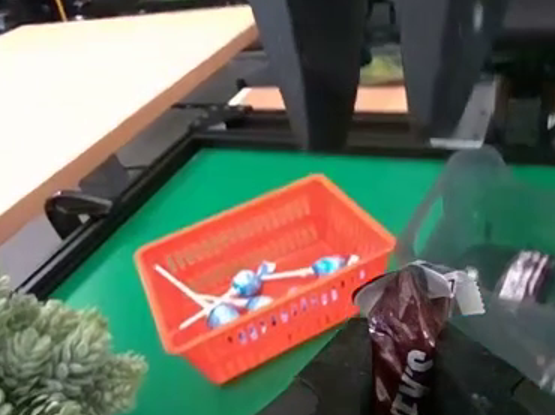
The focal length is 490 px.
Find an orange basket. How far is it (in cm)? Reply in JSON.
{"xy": [302, 223], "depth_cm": 39.4}
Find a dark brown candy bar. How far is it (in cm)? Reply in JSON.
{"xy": [408, 313], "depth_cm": 9.5}
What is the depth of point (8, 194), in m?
0.532
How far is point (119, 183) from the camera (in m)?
0.514
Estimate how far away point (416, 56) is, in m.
0.085
